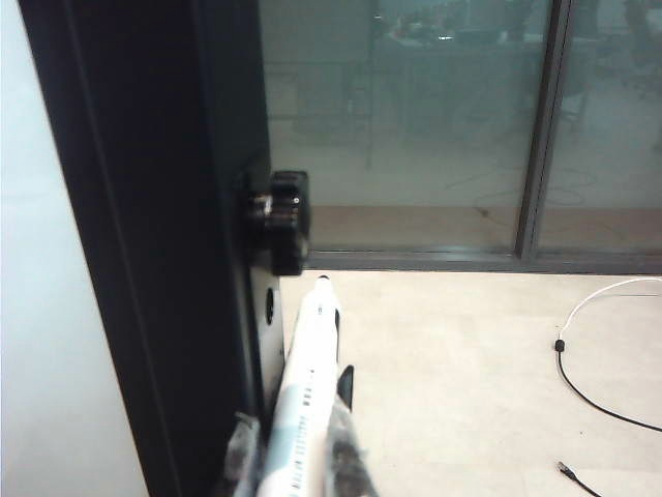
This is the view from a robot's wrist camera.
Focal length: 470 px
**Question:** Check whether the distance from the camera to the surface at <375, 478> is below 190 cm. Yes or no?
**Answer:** yes

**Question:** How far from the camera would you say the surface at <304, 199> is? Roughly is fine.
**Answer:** approximately 10 cm

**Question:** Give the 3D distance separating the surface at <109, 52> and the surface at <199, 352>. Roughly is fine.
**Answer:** approximately 6 cm

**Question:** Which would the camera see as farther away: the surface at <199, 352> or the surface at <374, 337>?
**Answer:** the surface at <374, 337>

